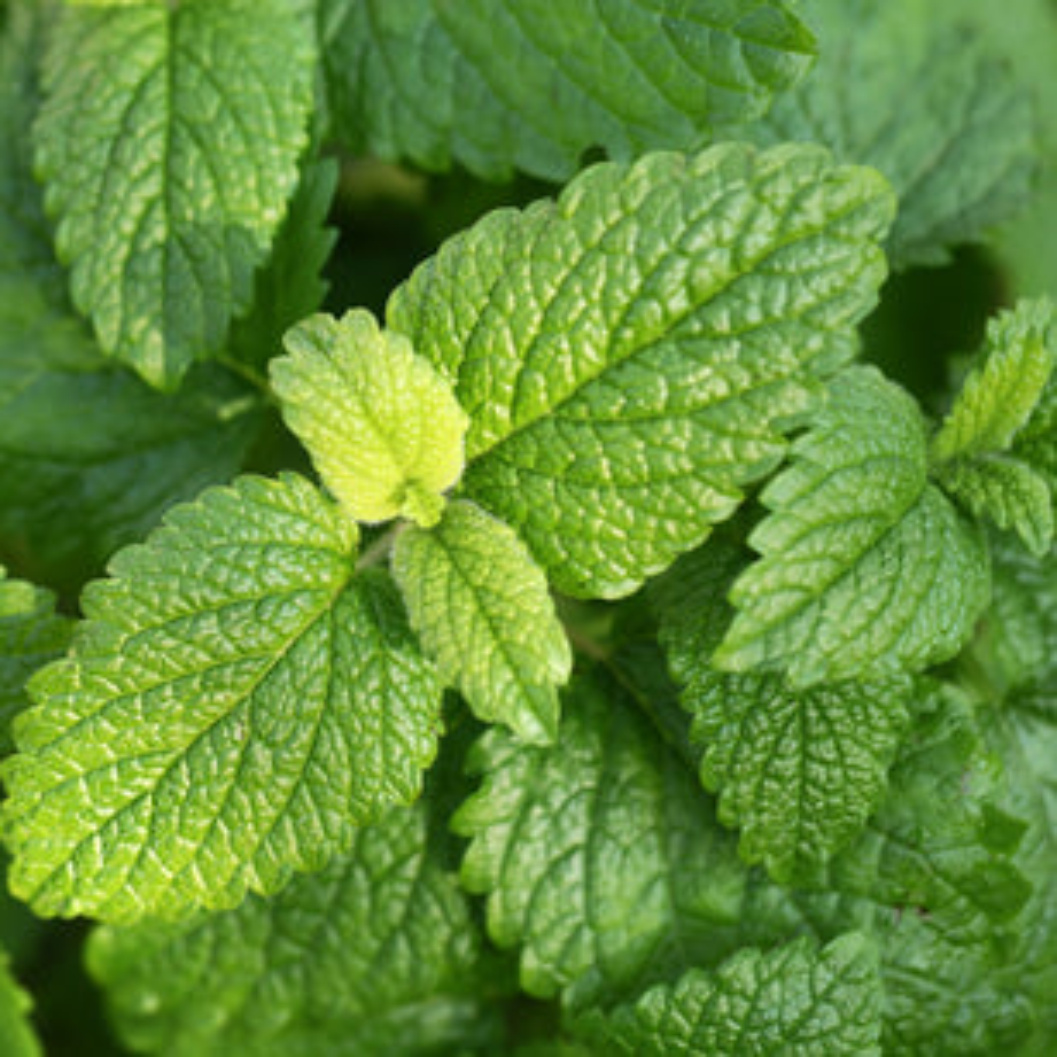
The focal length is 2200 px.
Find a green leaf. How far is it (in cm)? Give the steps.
Pixel: (645, 346)
Edge pixels: (463, 494), (865, 170)
Span in pixels = sqrt((865 - 463)**2 + (494 - 170)**2) = 516 px
Actual span ~ 4.7 cm
Distance from the camera = focal length * actual span / span in pixels = 2200 * 4.7 / 516 = 20.0 cm
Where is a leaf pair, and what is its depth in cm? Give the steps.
Pixel: (552, 473)
Edge pixels: (15, 886), (862, 170)
Span in pixels = sqrt((862 - 15)**2 + (886 - 170)**2) = 1109 px
Actual span ~ 10.2 cm
Distance from the camera = focal length * actual span / span in pixels = 2200 * 10.2 / 1109 = 20.2 cm
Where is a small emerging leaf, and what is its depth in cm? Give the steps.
Pixel: (487, 618)
Edge pixels: (438, 525), (549, 741)
Span in pixels = sqrt((549 - 438)**2 + (741 - 525)**2) = 243 px
Actual span ~ 2.2 cm
Distance from the camera = focal length * actual span / span in pixels = 2200 * 2.2 / 243 = 19.9 cm
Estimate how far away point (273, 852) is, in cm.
20.2
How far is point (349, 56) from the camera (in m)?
0.240
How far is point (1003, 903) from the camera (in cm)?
21.3
